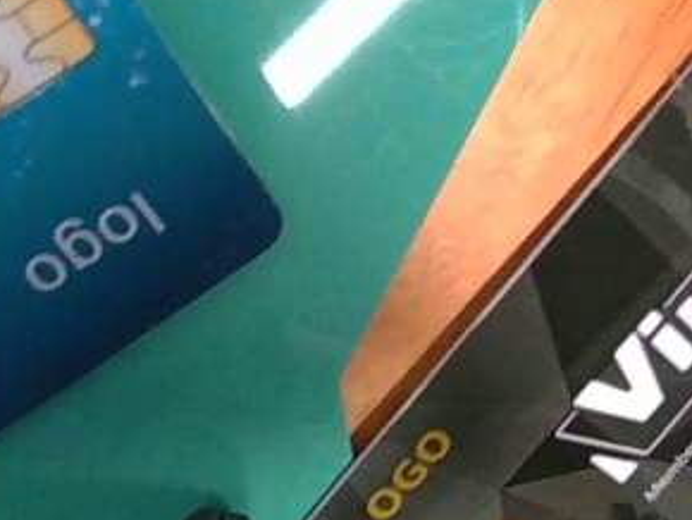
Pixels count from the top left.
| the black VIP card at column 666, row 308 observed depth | 11 cm |
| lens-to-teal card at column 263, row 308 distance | 9 cm |
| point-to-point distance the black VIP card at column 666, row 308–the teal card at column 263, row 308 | 5 cm |
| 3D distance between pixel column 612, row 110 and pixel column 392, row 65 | 3 cm |
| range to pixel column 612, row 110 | 10 cm |
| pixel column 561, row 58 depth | 9 cm |
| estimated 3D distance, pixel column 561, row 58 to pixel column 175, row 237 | 4 cm |
